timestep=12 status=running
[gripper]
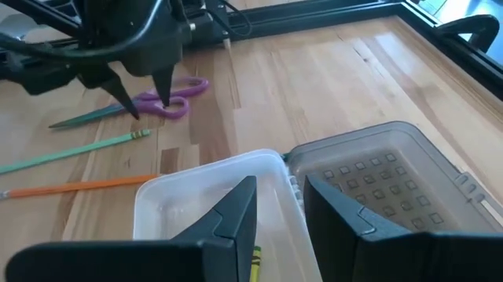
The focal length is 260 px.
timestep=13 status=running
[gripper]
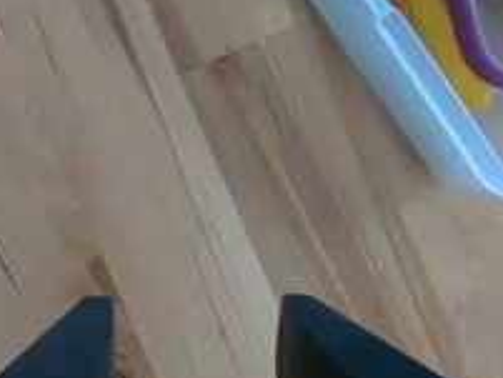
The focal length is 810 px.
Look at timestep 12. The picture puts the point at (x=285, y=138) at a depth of 12 inches.
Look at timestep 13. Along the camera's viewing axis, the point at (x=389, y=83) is 10 inches out.
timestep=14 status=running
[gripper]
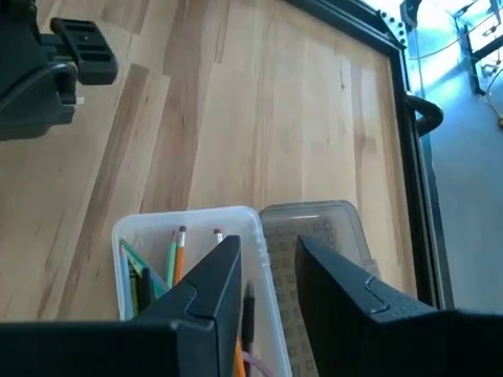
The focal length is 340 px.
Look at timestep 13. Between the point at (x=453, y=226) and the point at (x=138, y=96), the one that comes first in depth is the point at (x=138, y=96).
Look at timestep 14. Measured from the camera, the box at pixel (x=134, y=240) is 11 inches away.
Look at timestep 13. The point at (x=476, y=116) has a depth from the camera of 11 inches.
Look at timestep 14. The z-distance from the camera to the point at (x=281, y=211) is 15 inches.
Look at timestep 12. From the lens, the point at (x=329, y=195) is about 3 inches away.
